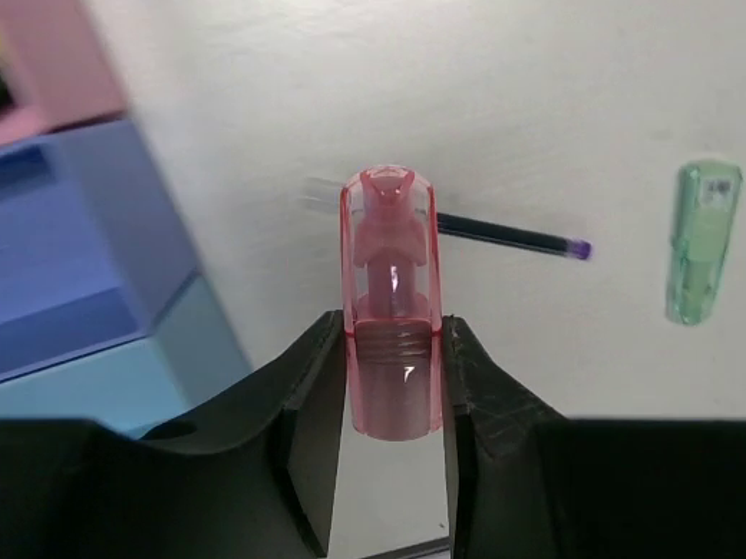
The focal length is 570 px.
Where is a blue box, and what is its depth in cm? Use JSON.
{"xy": [79, 250], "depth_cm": 25.5}
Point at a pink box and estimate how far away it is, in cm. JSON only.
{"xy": [50, 58], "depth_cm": 19.2}
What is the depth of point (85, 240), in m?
0.25
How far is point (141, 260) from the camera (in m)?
0.21
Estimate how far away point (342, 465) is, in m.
0.32
